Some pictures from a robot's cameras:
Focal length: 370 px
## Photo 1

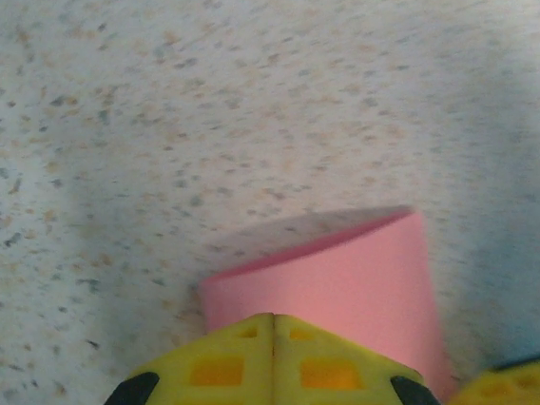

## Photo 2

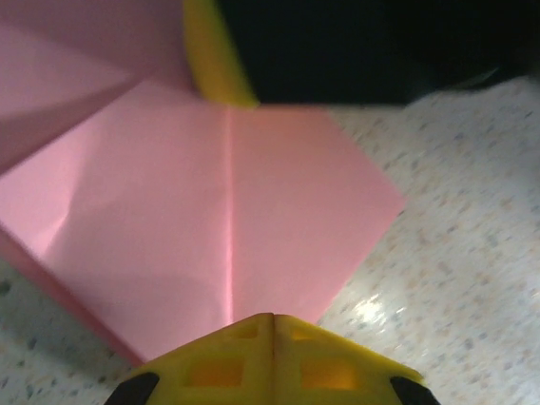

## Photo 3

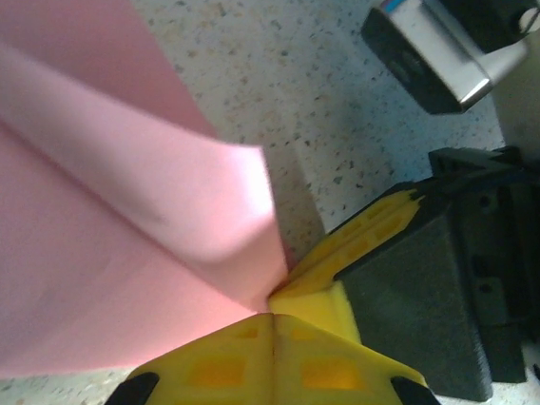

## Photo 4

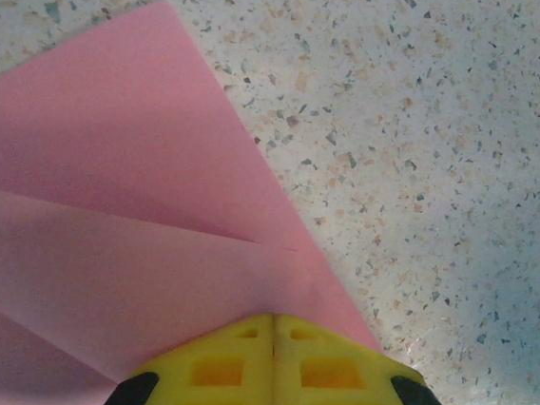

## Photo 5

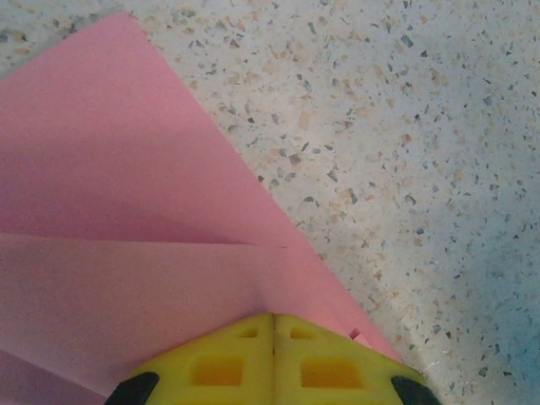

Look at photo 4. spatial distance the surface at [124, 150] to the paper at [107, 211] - 1.4 centimetres
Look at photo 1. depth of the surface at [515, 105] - 19.8 centimetres
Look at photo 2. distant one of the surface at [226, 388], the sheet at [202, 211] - the sheet at [202, 211]
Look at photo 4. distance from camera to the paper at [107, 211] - 8.0 centimetres
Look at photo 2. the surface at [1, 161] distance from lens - 9.7 centimetres
